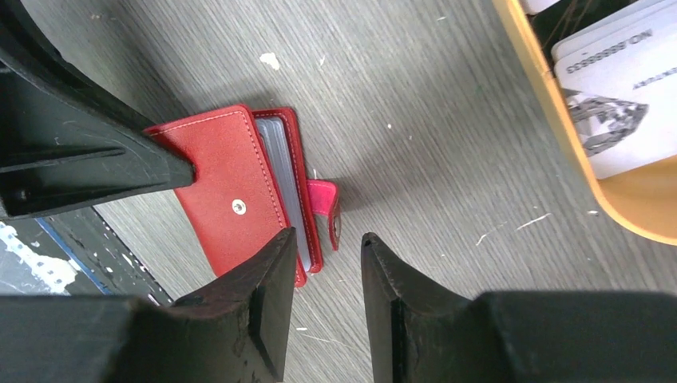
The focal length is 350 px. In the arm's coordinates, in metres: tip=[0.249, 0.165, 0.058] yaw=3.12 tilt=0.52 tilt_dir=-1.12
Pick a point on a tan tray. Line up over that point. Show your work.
Tan tray: at (635, 195)
Spot straight below the gripper: (350, 193)
Error right in the image: about 0.122 m
Error up in the image: about 0.022 m
Image right, in the arm's axes = (cos(yaw), sin(yaw)) = (cos(3.12), sin(3.12)) = (-1.000, 0.022)
Image up, in the arm's axes = (-sin(yaw), cos(yaw)) = (-0.022, -1.000)
Move = error right * image right + error up * image up = 0.122 * (-1.000, 0.022) + 0.022 * (-0.022, -1.000) = (-0.122, -0.019) m
Goal = tip + move = (0.249, 0.165) + (-0.122, -0.019) = (0.127, 0.146) m
Length of the move = sqrt((-0.122)^2 + (-0.019)^2) = 0.123 m
Lined up before moving (within 0.02 m)? 0.123 >= 0.02, so no
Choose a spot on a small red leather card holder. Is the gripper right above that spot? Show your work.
Small red leather card holder: at (231, 201)
Spot straight below the gripper: (350, 193)
Error right in the image: about -0.060 m
Error up in the image: about -0.001 m
Image right, in the arm's axes = (cos(yaw), sin(yaw)) = (cos(3.12), sin(3.12)) = (-1.000, 0.022)
Image up, in the arm's axes = (-sin(yaw), cos(yaw)) = (-0.022, -1.000)
Move = error right * image right + error up * image up = -0.060 * (-1.000, 0.022) + (-0.001) * (-0.022, -1.000) = (0.060, 0.000) m
Goal = tip + move = (0.249, 0.165) + (0.060, 0.000) = (0.309, 0.165) m
Length of the move = sqrt(0.060^2 + 0.000^2) = 0.060 m
Lined up (within 0.02 m)? 0.060 >= 0.02, so no
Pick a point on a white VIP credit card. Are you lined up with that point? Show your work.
White VIP credit card: at (619, 73)
Spot straight below the gripper: (350, 193)
Error right in the image: about 0.103 m
Error up in the image: about 0.067 m
Image right, in the arm's axes = (cos(yaw), sin(yaw)) = (cos(3.12), sin(3.12)) = (-1.000, 0.022)
Image up, in the arm's axes = (-sin(yaw), cos(yaw)) = (-0.022, -1.000)
Move = error right * image right + error up * image up = 0.103 * (-1.000, 0.022) + 0.067 * (-0.022, -1.000) = (-0.104, -0.065) m
Goal = tip + move = (0.249, 0.165) + (-0.104, -0.065) = (0.145, 0.100) m
Length of the move = sqrt((-0.104)^2 + (-0.065)^2) = 0.123 m
Lined up (within 0.02 m)? 0.123 >= 0.02, so no
